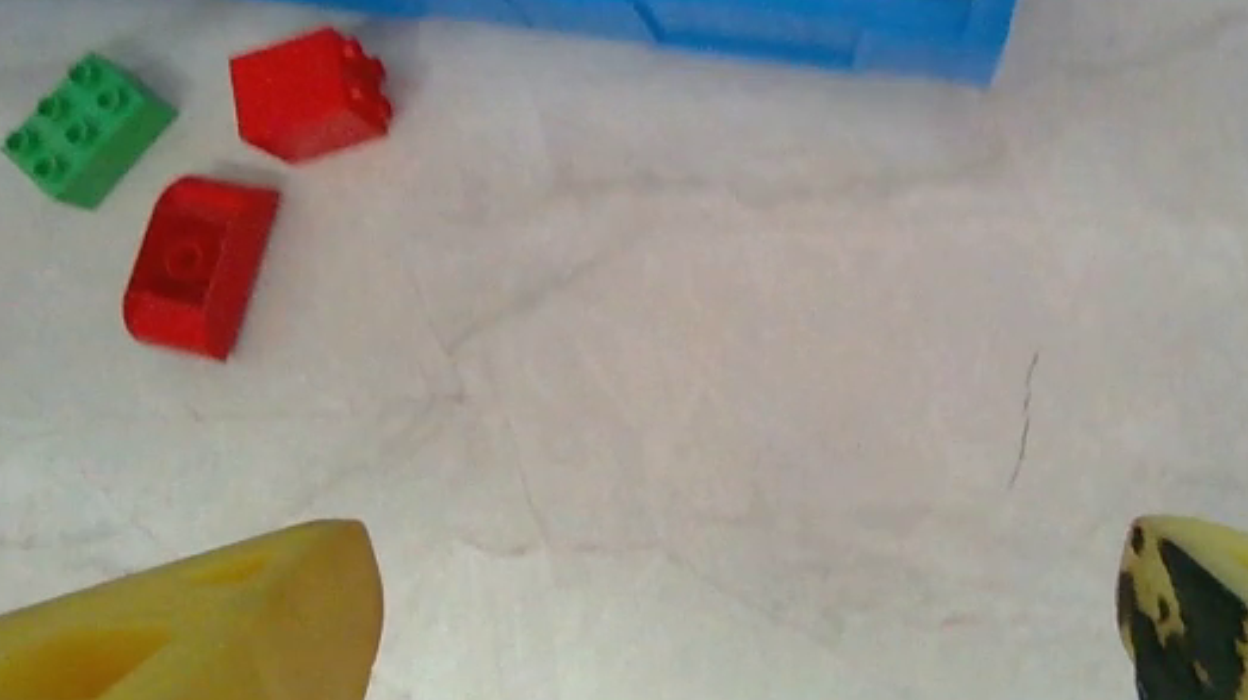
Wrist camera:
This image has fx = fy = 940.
The physical width of the green brick seen at x=94, y=127 comes out to 49 mm.
